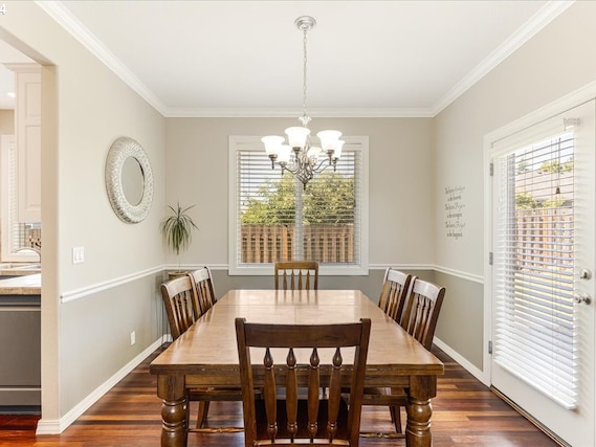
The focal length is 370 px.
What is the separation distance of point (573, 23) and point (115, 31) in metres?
2.95

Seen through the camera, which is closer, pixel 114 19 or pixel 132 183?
pixel 114 19

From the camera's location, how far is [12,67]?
2674 millimetres

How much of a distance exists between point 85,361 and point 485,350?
125 inches

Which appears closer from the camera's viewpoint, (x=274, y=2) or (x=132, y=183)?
(x=274, y=2)

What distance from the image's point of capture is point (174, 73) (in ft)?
11.0

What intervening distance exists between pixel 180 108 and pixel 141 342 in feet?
8.62

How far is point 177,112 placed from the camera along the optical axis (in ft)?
14.2

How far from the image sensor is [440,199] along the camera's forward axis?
166 inches

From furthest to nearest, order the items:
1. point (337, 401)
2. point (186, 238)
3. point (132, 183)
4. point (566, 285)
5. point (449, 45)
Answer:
point (186, 238) > point (132, 183) > point (449, 45) > point (566, 285) > point (337, 401)

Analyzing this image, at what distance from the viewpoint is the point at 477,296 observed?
10.9 feet

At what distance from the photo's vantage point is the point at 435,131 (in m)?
4.36

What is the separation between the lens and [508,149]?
9.25ft

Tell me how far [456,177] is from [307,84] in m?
1.76

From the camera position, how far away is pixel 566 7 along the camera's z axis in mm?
2232

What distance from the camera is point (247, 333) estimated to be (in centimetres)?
124

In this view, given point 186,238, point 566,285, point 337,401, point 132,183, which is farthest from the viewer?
point 186,238

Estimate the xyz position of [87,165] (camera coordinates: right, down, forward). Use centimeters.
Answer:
(-157, -43, 273)

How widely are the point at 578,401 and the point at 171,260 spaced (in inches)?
151

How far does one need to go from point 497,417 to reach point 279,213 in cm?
284

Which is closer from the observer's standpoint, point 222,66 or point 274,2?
point 274,2

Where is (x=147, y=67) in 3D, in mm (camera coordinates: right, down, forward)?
(-1322, -1366, 3221)

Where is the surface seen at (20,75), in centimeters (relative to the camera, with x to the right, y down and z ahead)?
(-204, -108, 269)
